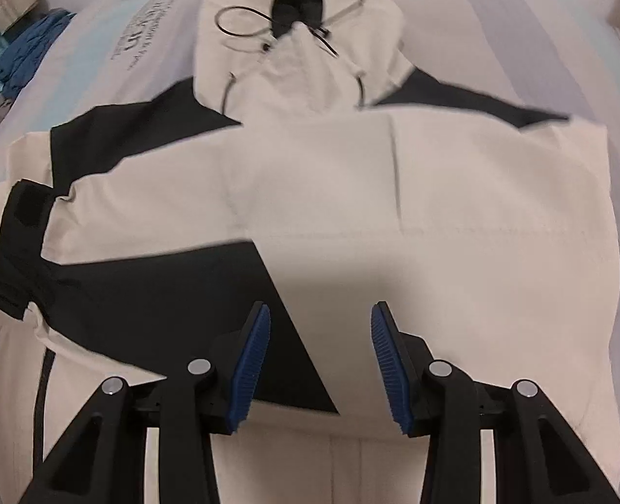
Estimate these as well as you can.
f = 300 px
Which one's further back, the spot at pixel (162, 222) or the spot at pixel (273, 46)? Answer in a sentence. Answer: My answer is the spot at pixel (273, 46).
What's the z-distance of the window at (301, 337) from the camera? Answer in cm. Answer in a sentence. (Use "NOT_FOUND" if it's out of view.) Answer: NOT_FOUND
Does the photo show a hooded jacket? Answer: Yes.
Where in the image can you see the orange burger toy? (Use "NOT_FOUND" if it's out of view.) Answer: NOT_FOUND
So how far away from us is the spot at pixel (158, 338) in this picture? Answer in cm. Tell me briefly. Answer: 15.5 centimetres.
